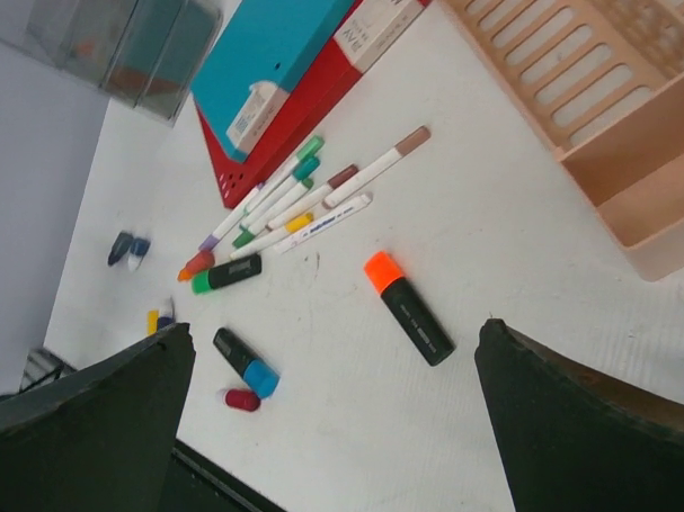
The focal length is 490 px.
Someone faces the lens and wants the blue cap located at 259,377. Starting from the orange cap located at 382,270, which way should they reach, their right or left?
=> right
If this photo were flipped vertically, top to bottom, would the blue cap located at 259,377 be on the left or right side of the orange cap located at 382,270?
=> left
